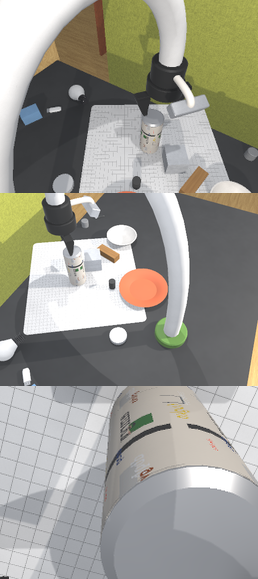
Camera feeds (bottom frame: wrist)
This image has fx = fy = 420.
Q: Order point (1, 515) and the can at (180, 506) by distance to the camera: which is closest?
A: can at (180, 506)
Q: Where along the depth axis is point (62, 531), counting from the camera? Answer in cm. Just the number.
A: 26.9
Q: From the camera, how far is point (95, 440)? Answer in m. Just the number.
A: 0.243
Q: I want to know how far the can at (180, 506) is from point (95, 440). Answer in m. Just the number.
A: 0.140
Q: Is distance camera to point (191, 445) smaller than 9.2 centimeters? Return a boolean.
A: false
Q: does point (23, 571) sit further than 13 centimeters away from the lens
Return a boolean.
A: true
